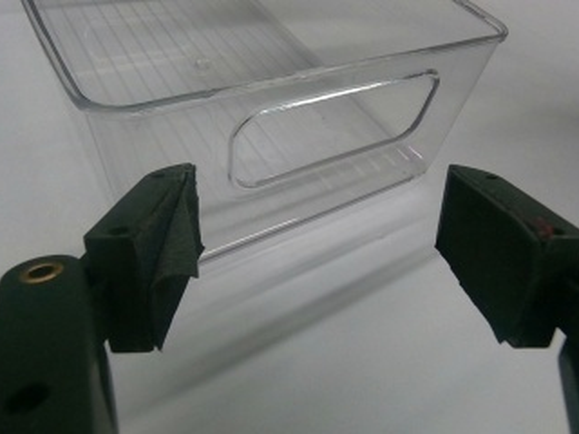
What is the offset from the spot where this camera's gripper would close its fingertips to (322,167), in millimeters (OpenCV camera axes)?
(10, -21, 97)

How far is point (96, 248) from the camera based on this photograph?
0.243 ft

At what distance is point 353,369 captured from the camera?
14.2cm

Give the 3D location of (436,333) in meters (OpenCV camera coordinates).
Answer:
(0.059, 0.047, 0.155)

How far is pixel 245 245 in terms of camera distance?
0.554 ft

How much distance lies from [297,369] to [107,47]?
0.733ft

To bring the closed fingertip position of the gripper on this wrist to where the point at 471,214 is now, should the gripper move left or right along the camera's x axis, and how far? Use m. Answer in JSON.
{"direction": "right", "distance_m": 0.035}

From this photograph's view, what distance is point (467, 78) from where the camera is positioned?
15.9cm

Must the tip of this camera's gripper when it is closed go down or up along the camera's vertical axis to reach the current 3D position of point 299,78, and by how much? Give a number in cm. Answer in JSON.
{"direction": "up", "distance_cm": 3.4}

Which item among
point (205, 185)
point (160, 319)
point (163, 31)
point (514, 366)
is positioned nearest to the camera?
point (160, 319)

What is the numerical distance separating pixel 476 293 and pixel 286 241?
94 mm

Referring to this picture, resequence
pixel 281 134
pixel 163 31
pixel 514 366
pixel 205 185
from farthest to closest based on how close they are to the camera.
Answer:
pixel 163 31 > pixel 281 134 > pixel 514 366 > pixel 205 185

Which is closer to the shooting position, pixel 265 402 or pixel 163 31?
pixel 265 402

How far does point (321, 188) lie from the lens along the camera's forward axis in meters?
0.194

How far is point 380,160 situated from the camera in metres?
0.212

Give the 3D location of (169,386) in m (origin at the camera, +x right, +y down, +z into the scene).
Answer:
(-0.040, 0.056, 0.131)

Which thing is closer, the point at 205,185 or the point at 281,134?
the point at 205,185

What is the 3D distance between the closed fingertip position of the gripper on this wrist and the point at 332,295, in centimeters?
6.4

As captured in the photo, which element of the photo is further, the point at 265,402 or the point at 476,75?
the point at 476,75

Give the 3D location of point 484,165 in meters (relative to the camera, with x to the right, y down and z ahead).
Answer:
(0.114, -0.030, 0.226)

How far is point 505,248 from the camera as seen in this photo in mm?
80

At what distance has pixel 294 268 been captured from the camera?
166mm

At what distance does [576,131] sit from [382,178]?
16.4 centimetres

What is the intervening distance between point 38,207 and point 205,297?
0.269 feet

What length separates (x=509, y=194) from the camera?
0.285 feet

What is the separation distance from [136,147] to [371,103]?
0.180m

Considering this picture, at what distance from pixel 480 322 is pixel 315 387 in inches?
3.00
